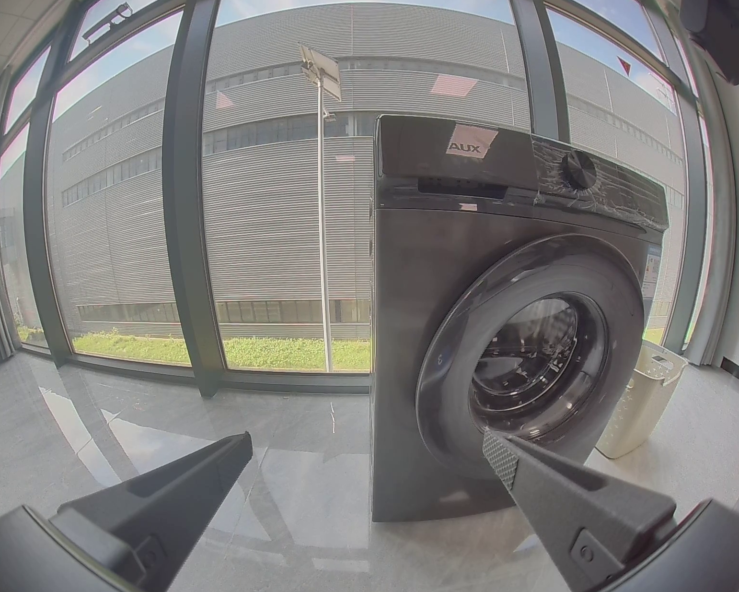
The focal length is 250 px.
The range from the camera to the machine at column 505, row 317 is 33.7 centimetres.
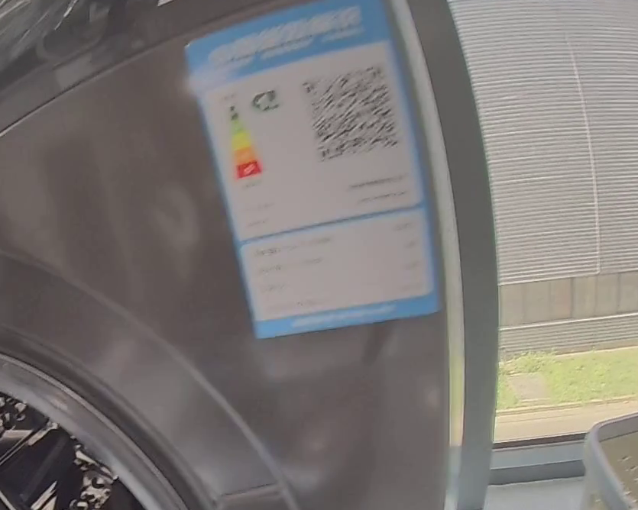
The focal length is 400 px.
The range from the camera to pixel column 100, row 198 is 14.2 centimetres.
